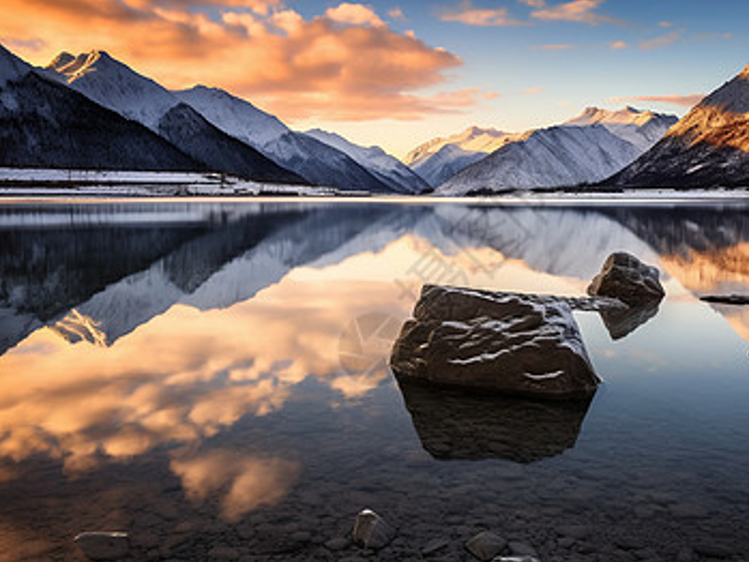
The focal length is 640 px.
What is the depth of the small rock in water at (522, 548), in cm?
635.9
